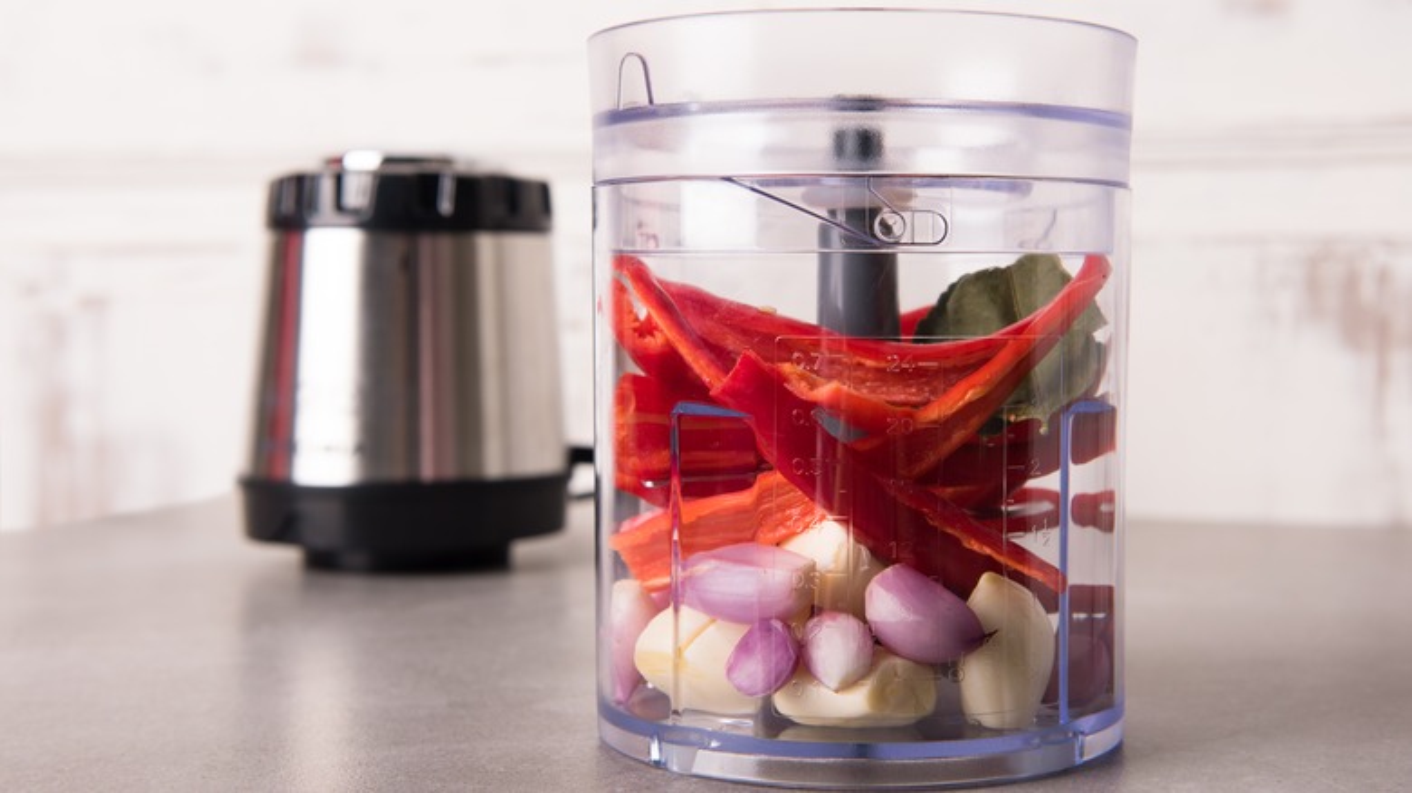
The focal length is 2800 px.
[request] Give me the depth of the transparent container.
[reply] 58.6 cm
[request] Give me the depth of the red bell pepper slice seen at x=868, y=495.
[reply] 58.8 cm
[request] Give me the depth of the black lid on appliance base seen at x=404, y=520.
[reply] 93.1 cm
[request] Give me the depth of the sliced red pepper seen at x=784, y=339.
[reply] 59.4 cm
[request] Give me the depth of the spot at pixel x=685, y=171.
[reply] 60.7 cm
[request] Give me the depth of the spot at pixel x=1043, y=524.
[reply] 61.3 cm
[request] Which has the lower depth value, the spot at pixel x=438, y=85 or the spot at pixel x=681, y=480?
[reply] The spot at pixel x=681, y=480
